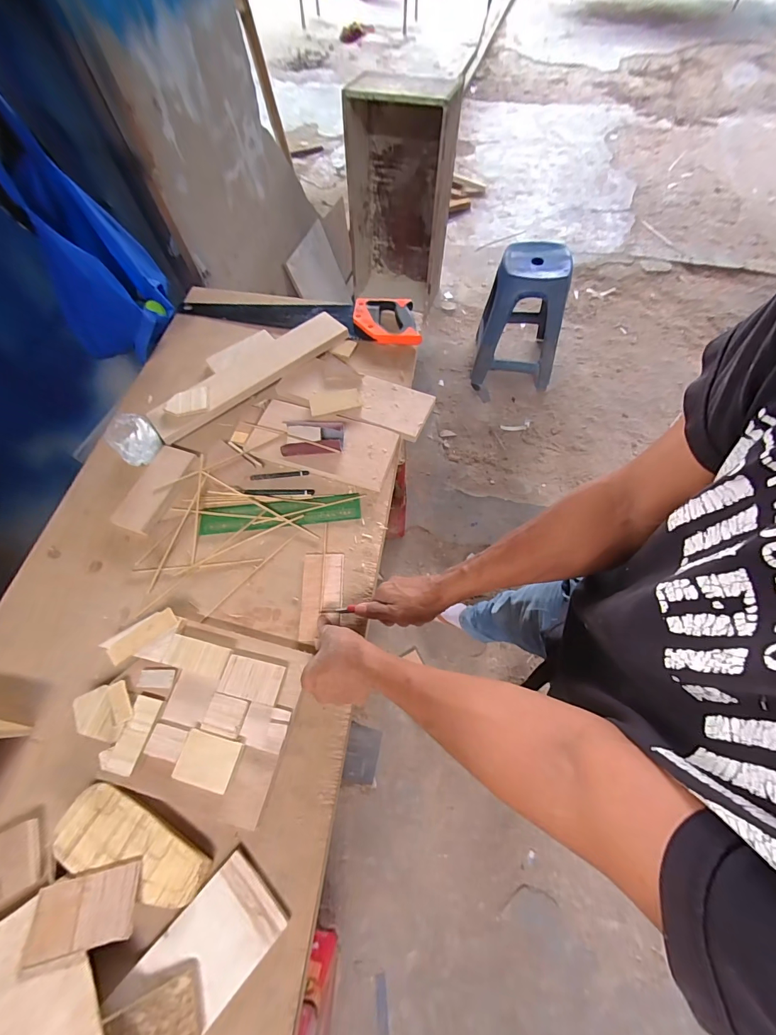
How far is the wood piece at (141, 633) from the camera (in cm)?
50.5
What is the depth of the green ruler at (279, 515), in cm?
61.9
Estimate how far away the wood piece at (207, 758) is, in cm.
45.1
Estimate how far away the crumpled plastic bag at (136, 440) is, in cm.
65.1
